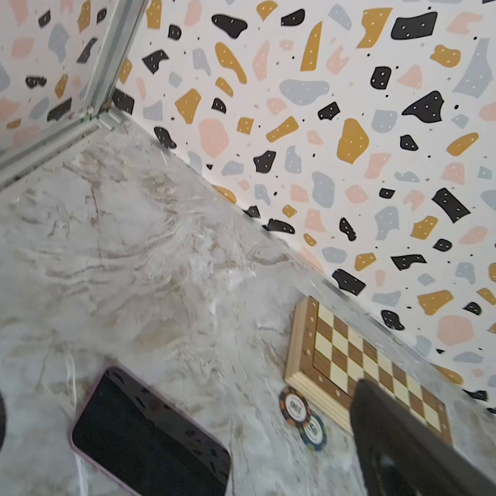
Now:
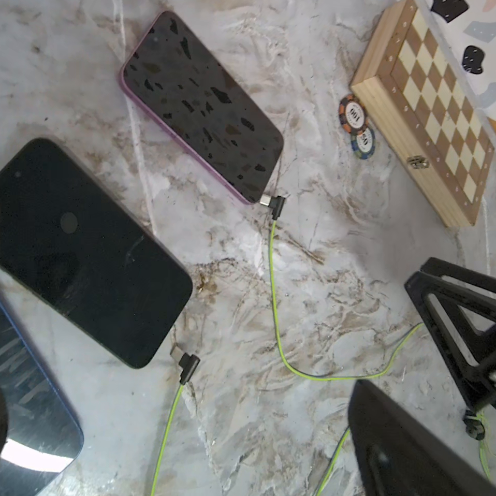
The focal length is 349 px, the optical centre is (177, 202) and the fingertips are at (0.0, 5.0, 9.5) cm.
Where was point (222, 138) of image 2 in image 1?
[168, 475]
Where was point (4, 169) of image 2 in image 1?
out of view
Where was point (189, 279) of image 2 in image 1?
out of view
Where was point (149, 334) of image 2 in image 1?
out of view
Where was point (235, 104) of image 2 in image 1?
[178, 433]
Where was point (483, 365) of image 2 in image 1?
out of view
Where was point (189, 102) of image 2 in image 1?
[134, 445]
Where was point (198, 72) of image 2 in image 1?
[140, 412]
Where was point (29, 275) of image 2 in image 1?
out of view
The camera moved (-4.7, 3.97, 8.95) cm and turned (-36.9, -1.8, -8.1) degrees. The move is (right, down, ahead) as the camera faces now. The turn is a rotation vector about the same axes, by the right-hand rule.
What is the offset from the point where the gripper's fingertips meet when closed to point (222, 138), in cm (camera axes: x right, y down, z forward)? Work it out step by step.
In image 1: (168, 475)
Lens distortion: small, but non-square pixels can throw off triangulation
Depth by eye ≈ 27.2 cm
Right of the camera ≈ 3.5 cm
Down from the camera ≈ -4.7 cm
Offset = (right, down, depth) − fingertips = (3.5, -4.7, 27.2) − (0.0, 5.0, 9.5) = (3.5, -9.7, 17.7) cm
Would closing now pinch that exact spot? no
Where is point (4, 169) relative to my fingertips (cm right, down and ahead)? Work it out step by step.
In image 1: out of view, so can't triangulate
Depth by eye ≈ 19.6 cm
Right of the camera = (x − centre x) × depth ÷ focal length = (4 − 177) × 19.6 ÷ 349 = -9.7 cm
Down from the camera = (y − centre y) × depth ÷ focal length = (169 − 202) × 19.6 ÷ 349 = -1.9 cm
Offset = (right, down, depth) − fingertips = (-9.7, -1.9, 19.6) − (0.0, 5.0, 9.5) = (-9.7, -6.9, 10.1) cm
Would closing now pinch that exact spot? no
